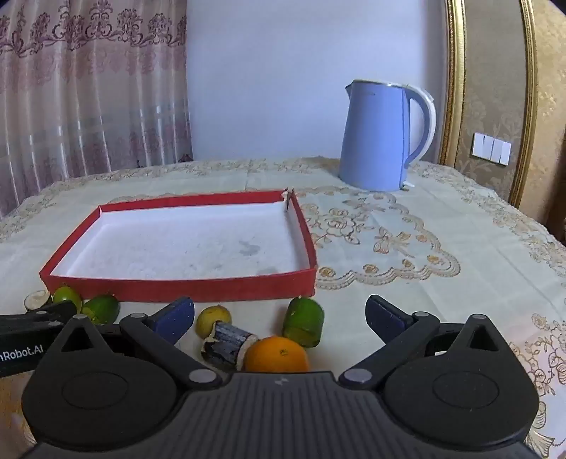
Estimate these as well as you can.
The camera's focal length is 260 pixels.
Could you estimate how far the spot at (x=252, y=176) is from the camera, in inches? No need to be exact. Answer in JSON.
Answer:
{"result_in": 22}
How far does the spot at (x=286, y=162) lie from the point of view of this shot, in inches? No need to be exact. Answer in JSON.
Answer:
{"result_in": 26}
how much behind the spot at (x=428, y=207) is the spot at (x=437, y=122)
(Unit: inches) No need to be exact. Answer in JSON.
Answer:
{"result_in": 14}
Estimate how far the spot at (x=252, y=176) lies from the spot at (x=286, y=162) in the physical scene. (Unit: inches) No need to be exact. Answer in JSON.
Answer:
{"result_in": 5}
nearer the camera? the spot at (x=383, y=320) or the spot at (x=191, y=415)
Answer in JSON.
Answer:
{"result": "spot at (x=191, y=415)"}
